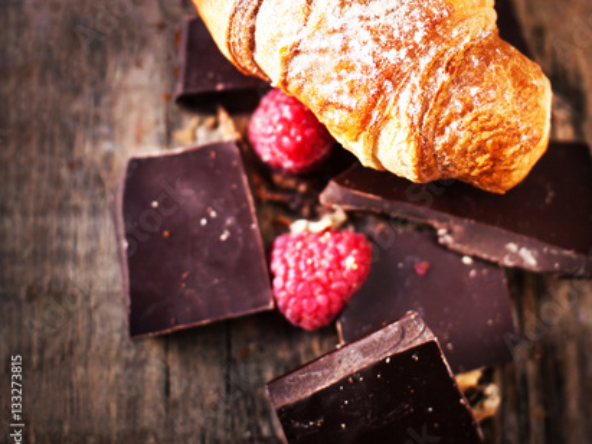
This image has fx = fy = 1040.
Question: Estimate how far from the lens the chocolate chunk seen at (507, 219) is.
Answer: 20.3 centimeters.

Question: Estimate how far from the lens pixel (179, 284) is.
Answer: 20.1 centimeters.

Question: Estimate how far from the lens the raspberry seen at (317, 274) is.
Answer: 19.6 centimeters.

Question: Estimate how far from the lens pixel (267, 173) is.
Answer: 21.4 centimeters.

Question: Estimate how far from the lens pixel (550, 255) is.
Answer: 20.4 centimeters.

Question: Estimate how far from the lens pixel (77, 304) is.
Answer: 20.9 centimeters.

